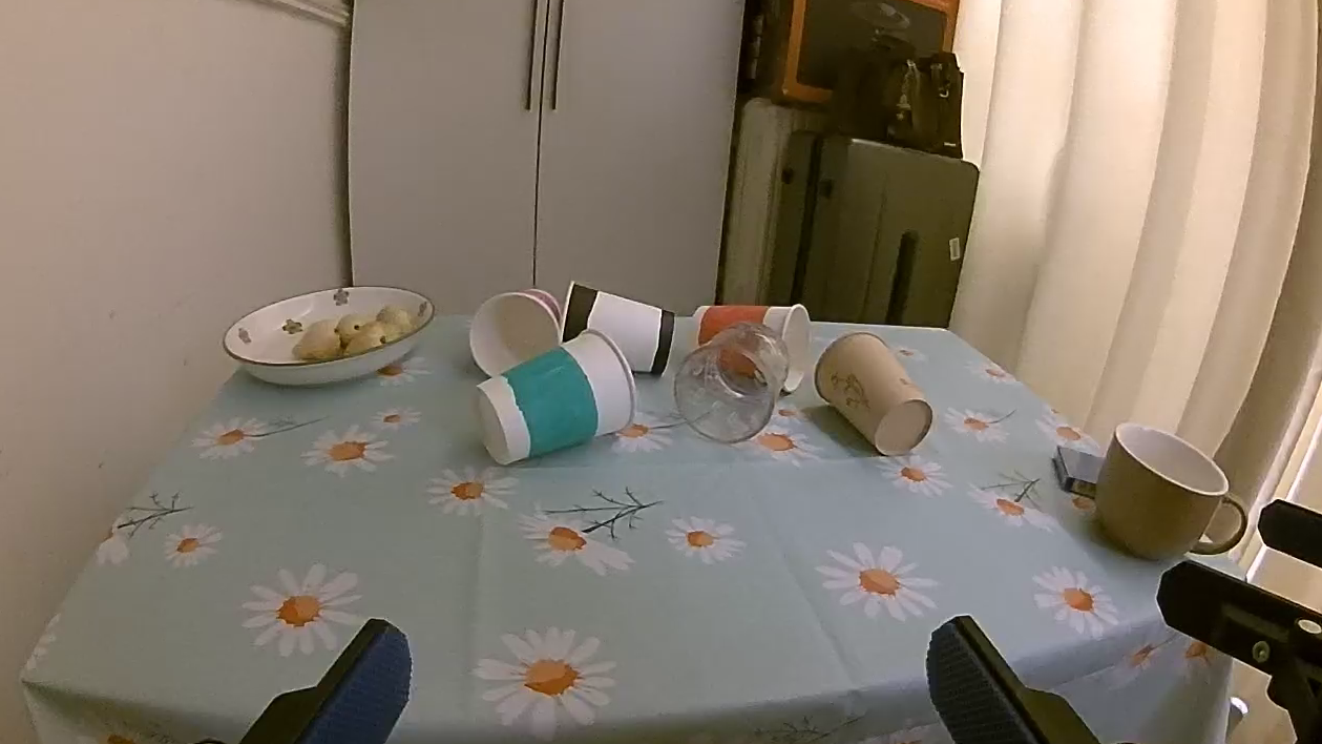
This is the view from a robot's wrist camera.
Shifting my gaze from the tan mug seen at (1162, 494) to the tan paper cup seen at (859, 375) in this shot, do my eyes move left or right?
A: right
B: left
B: left
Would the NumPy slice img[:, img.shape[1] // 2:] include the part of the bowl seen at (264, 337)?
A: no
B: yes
A: no
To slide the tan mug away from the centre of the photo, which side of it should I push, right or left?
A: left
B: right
A: left
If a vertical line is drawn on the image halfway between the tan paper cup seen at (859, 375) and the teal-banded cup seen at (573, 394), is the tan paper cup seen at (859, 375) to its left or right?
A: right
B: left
A: right
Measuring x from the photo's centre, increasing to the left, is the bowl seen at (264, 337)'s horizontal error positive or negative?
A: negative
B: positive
B: positive
